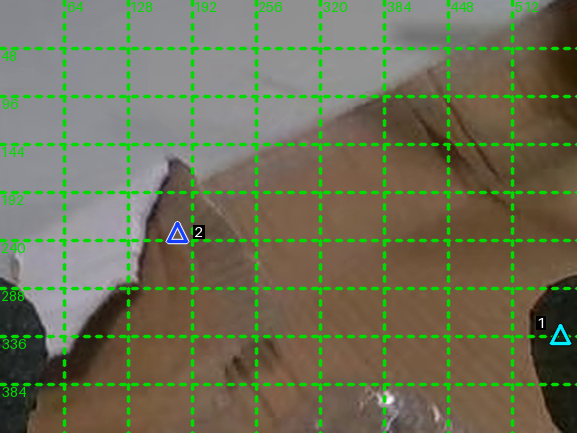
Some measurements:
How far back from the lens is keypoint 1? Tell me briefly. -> Somewhere near 9.8 cm.
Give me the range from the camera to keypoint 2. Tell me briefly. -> About 21.8 cm.
